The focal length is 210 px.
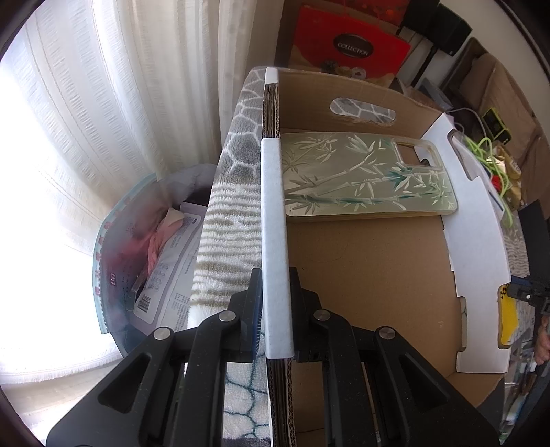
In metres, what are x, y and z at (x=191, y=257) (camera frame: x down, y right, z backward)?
(0.069, -0.158, -0.392)

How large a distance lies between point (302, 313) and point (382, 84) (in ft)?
2.329

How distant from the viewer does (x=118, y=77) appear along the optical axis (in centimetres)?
15.4

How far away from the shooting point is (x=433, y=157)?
15.7 centimetres

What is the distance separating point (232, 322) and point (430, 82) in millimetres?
1260

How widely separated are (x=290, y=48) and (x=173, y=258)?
23.49 inches

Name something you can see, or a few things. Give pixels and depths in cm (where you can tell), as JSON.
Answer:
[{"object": "curtain", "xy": [103, 103]}, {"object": "red gift box", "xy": [347, 45]}, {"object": "open cardboard box", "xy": [361, 275], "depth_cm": 13.4}, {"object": "bamboo-print phone case", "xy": [364, 179], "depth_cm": 14.5}]

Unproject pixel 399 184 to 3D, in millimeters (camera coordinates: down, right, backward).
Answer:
(-30, 101, -145)

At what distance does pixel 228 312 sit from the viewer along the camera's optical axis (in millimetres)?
75

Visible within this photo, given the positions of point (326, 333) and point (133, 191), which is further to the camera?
point (133, 191)

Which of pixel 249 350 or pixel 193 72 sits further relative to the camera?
pixel 193 72

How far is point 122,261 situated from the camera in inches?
13.28

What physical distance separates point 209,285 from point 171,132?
308mm

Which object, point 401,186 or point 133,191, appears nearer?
point 401,186

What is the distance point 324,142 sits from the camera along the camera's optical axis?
6.13 inches

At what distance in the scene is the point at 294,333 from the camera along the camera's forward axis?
0.067 meters

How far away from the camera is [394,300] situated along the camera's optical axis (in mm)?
129

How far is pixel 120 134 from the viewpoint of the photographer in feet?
0.680
